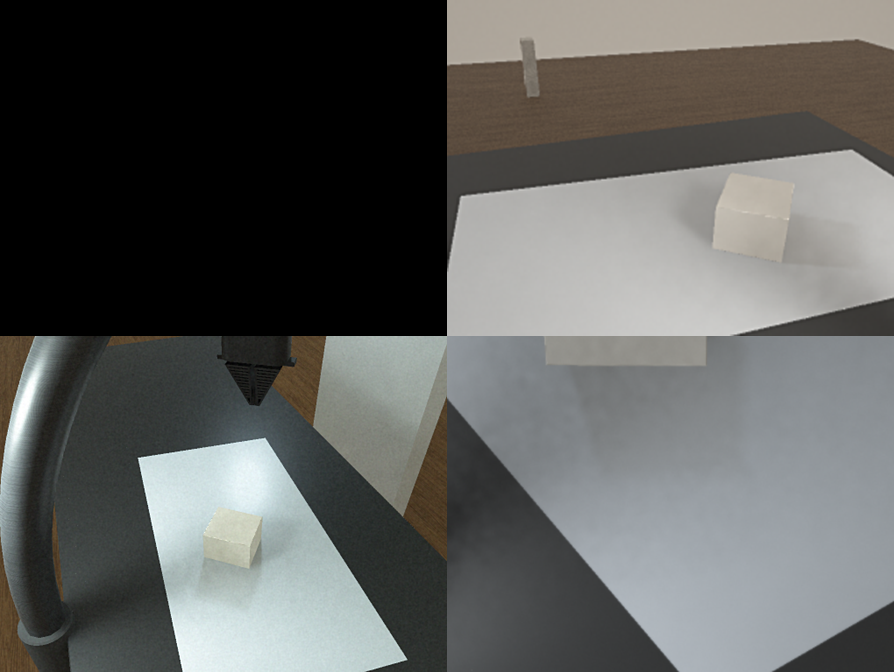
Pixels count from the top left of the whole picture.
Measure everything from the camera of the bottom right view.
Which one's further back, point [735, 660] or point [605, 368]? Point [735, 660].
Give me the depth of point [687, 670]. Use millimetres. 594 mm.
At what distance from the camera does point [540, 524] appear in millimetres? 545 mm.
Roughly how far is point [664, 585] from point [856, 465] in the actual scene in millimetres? 167 mm.
